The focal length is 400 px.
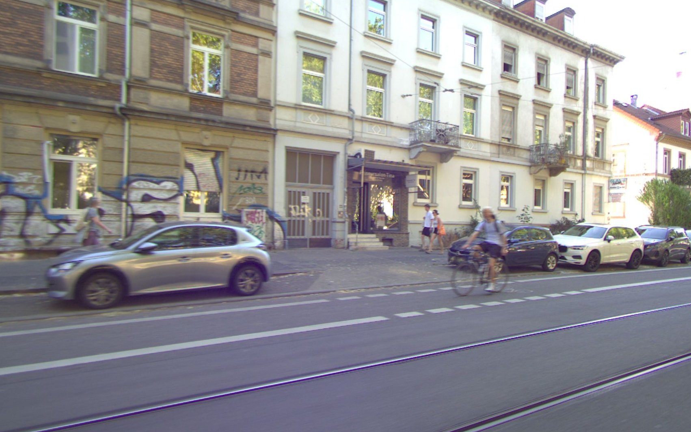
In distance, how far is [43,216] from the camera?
38.2 ft

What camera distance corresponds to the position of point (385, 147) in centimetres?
1769

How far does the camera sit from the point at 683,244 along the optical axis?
18.4 metres

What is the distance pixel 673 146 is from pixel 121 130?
39.0 m

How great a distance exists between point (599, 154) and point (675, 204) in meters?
7.94

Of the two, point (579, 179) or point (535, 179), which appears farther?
point (579, 179)

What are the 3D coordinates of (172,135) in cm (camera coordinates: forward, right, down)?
(1315, -562, -250)

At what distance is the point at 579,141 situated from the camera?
25.4 meters

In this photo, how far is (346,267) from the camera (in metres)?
11.1

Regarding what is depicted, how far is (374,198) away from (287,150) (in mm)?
9338

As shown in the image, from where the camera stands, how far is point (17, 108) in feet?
37.2

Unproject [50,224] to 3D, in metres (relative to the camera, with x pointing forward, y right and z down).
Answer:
(11.76, -8.54, 0.24)

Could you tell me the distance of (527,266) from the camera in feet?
43.4

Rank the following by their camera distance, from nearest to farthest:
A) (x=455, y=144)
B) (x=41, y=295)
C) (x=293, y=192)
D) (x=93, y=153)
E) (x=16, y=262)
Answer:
1. (x=41, y=295)
2. (x=16, y=262)
3. (x=93, y=153)
4. (x=293, y=192)
5. (x=455, y=144)

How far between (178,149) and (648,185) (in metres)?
32.7

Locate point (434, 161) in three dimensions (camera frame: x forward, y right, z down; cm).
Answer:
(1914, 428, -251)

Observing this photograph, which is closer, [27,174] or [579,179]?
[27,174]

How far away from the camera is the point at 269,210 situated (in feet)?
49.2

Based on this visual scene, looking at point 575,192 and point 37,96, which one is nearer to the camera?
point 37,96

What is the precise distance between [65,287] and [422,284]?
718cm

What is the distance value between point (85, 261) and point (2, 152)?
7070 mm

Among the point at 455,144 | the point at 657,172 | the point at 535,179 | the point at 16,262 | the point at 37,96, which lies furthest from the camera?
the point at 657,172

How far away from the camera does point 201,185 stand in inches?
547
